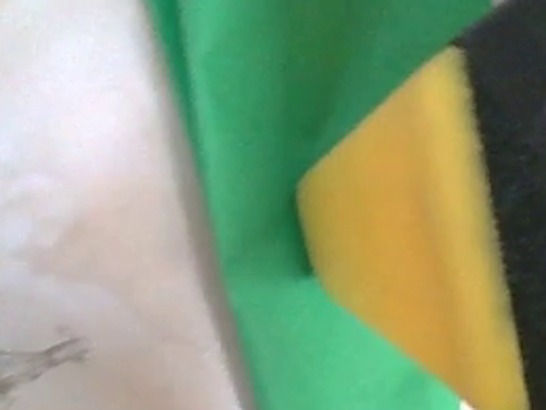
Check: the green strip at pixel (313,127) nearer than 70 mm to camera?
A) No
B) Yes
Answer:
A) No
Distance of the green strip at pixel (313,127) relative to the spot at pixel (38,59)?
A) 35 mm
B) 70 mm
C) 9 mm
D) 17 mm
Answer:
A) 35 mm
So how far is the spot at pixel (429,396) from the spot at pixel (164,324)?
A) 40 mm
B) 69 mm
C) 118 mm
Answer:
A) 40 mm
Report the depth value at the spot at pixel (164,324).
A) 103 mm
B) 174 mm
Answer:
A) 103 mm
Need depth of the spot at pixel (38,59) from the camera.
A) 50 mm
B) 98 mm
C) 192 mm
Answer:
B) 98 mm
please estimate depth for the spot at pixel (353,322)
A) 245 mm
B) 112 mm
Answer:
B) 112 mm
